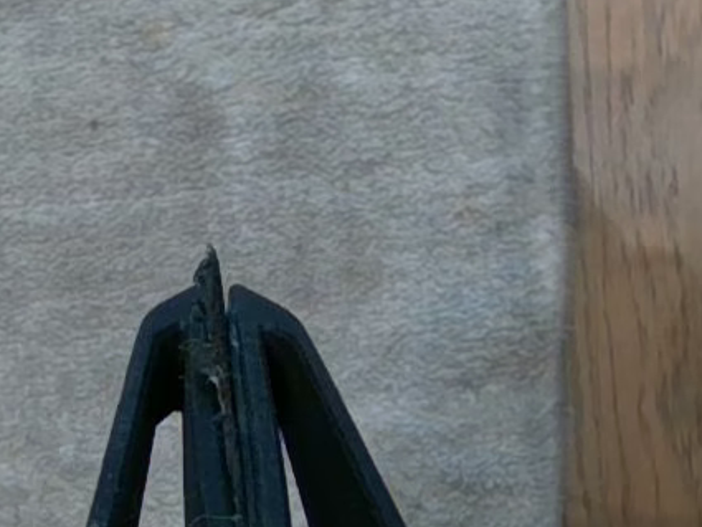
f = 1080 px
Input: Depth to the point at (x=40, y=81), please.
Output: 49.9 cm
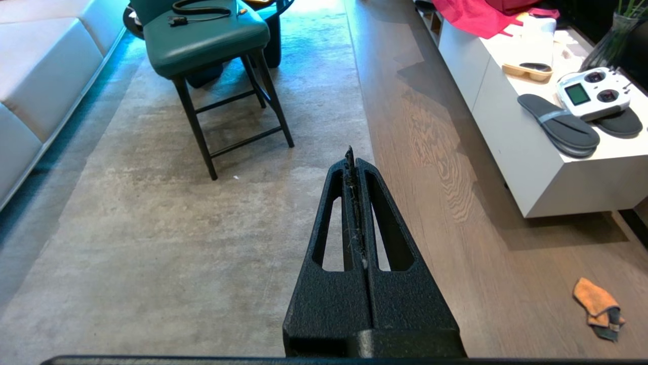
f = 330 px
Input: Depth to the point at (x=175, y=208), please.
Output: 142.8 cm
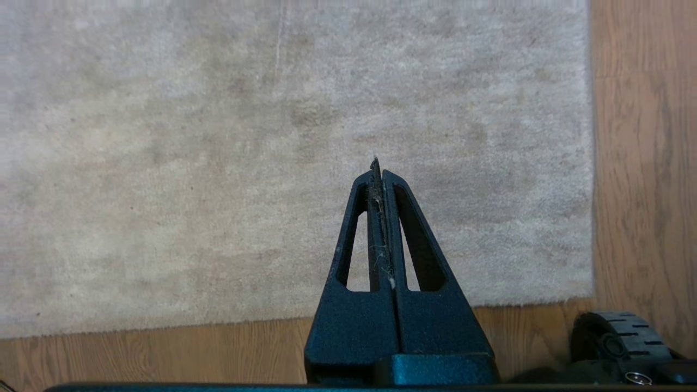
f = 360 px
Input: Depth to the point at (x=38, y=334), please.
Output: 63.8 cm
